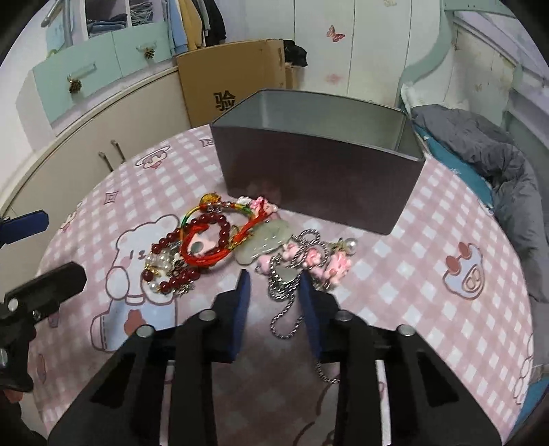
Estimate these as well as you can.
please estimate depth for the pale jade pendant seen at 264,240

5.6 inches

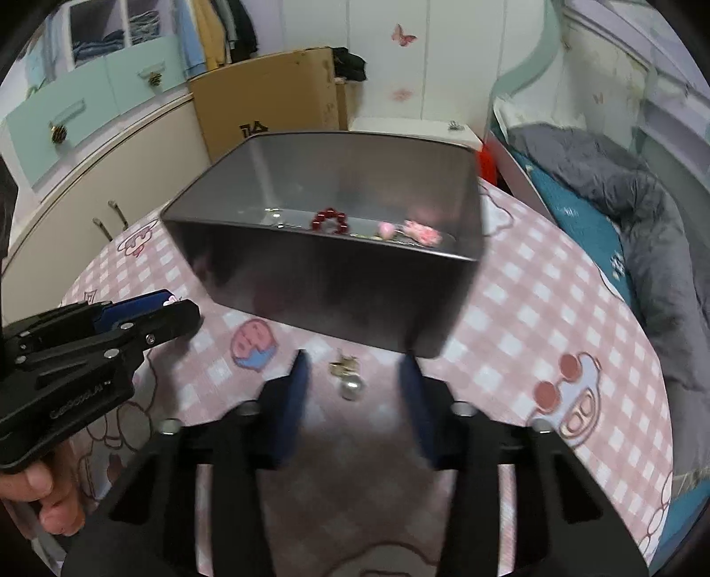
please estimate depth for the surface at 524,433

2.4 inches

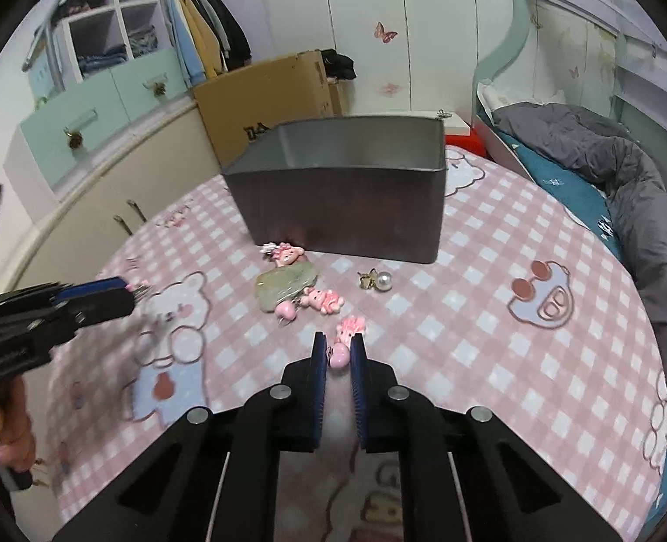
please estimate depth for the dark open metal box seen at 346,186

5.6 inches

